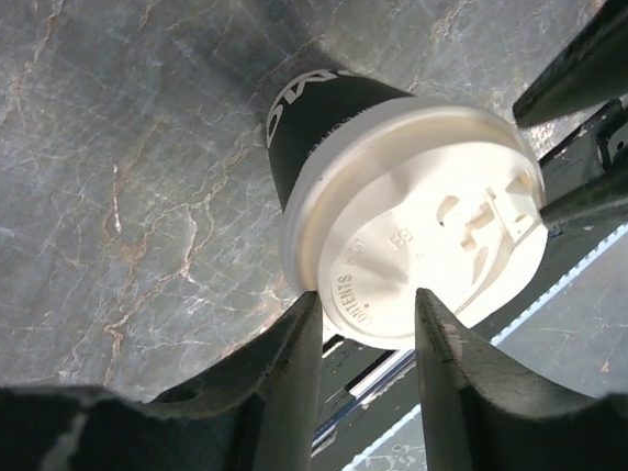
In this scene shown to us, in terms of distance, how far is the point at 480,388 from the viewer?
0.070 metres

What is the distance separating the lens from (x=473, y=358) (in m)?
0.085

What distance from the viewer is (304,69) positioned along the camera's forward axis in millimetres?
227

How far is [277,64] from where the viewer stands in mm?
221

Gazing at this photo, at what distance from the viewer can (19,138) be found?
0.670 ft

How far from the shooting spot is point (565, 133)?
0.302m

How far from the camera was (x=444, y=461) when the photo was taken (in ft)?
0.274

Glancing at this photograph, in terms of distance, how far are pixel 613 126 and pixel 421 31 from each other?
17.4 cm

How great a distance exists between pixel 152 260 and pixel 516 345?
0.309 meters

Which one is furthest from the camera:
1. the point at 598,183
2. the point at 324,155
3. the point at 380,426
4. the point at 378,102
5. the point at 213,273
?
the point at 380,426

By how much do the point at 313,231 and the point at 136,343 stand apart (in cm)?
17.3

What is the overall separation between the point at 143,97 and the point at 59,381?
0.517 feet

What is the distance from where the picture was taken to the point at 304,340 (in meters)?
0.106

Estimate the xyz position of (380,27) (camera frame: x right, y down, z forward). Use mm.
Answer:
(33, -101, 228)

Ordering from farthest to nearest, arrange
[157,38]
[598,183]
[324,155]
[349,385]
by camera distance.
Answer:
[349,385] → [157,38] → [324,155] → [598,183]

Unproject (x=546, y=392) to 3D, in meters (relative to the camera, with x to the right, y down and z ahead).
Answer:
(0.034, 0.023, 0.066)

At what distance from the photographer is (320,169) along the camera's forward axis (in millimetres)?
135

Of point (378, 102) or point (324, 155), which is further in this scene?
point (378, 102)

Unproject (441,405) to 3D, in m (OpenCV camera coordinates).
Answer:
(0.023, 0.031, 0.084)

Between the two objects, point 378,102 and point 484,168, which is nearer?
point 484,168

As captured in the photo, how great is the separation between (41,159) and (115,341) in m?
0.103

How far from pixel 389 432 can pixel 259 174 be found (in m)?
0.258

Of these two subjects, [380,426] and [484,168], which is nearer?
[484,168]
